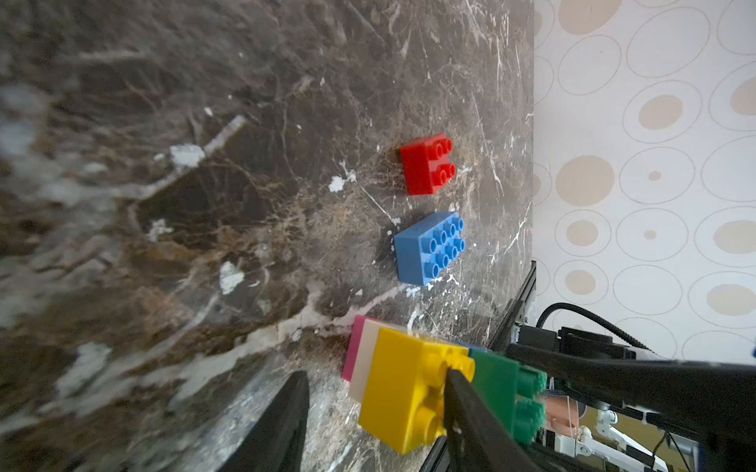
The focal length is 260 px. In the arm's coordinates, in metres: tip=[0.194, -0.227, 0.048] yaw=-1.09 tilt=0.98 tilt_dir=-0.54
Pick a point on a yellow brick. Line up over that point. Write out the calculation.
Yellow brick: at (401, 392)
Going straight down, the gripper lands at: (374, 385)
Gap right in the image ≈ -0.004 m
Gap up in the image ≈ 0.003 m
Image right, in the arm's axes = (cos(yaw), sin(yaw)) = (cos(-1.09), sin(-1.09)) = (0.462, -0.887)
Image up, in the arm's axes = (-sin(yaw), cos(yaw)) = (0.887, 0.462)
Move = gap right × image right + gap up × image up = -0.004 × (0.462, -0.887) + 0.003 × (0.887, 0.462) = (0.001, 0.005) m
Target = tip + move = (0.194, -0.227) + (0.001, 0.005) = (0.195, -0.222) m
Length of the move = √(0.001² + 0.005²) = 0.005 m
Lined up before the move (within 0.02 m)? 0.005 < 0.02, so yes
